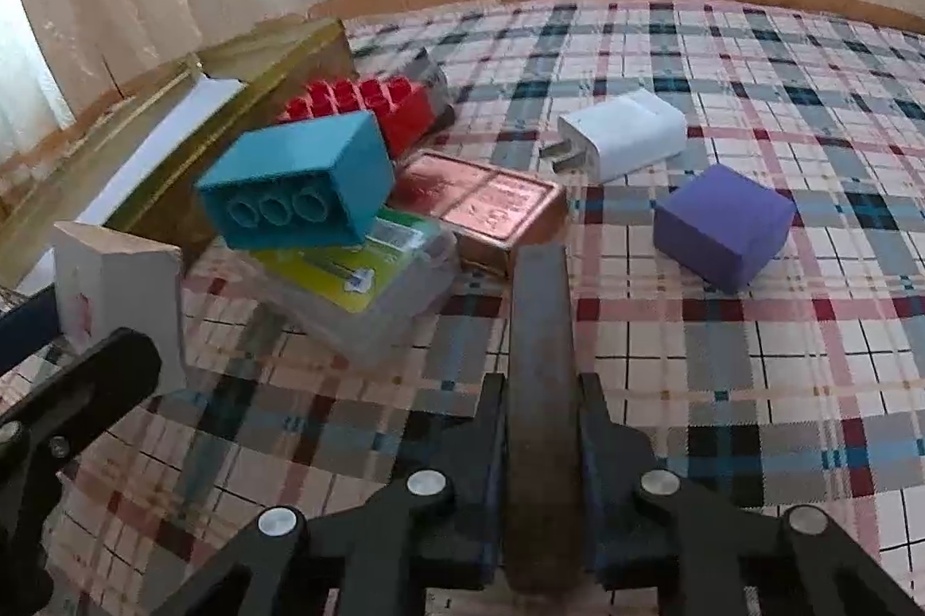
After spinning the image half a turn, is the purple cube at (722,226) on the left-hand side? yes
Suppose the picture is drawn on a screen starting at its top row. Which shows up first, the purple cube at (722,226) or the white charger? the white charger
